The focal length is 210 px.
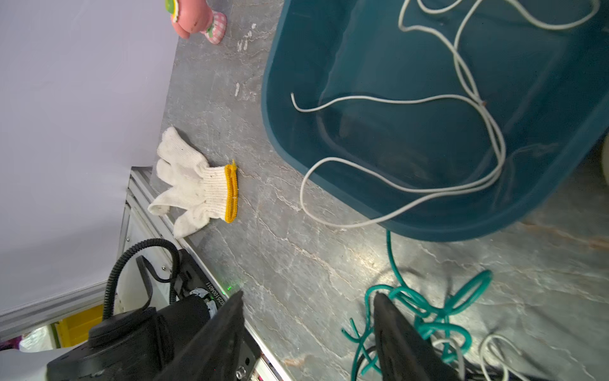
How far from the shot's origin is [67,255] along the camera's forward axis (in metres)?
0.425

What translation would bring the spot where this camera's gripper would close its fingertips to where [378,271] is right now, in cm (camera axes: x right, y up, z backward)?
(6.1, -2.0, -8.8)

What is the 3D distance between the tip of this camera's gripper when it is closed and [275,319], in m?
0.186

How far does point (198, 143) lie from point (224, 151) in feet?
0.211

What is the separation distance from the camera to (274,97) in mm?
159

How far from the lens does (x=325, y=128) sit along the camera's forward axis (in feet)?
0.645

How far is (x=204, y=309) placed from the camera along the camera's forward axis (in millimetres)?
277

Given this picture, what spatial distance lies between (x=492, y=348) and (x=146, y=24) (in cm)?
55.3

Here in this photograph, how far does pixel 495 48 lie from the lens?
5.24 inches

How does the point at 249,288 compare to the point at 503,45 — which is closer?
the point at 503,45

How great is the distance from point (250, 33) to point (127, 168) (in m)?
0.373

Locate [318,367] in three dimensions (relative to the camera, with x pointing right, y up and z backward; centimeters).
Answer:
(1.1, -17.7, -21.9)

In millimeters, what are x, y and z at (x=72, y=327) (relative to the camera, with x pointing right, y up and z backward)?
(-514, -294, -465)

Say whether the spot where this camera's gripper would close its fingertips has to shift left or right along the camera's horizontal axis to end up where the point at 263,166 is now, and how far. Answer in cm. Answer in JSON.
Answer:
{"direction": "left", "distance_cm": 5.1}

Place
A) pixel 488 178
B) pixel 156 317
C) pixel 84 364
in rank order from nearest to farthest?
pixel 488 178, pixel 84 364, pixel 156 317

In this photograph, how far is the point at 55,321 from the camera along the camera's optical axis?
1.428 feet

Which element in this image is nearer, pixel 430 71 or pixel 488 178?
pixel 488 178

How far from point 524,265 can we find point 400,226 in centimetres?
9.5

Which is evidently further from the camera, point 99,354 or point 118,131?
point 118,131

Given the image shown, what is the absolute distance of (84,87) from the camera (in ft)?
1.067

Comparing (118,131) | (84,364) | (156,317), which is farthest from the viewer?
(118,131)

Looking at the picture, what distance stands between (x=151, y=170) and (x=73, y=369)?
34.5 centimetres

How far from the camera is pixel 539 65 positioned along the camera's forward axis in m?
0.123

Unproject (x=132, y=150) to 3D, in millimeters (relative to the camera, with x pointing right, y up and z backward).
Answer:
(-345, 61, -419)

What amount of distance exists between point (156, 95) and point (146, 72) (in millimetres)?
38

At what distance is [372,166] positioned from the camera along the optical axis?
0.177 m

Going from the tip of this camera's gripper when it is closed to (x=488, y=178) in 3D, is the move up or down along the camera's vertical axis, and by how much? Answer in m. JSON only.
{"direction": "up", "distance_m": 0.053}
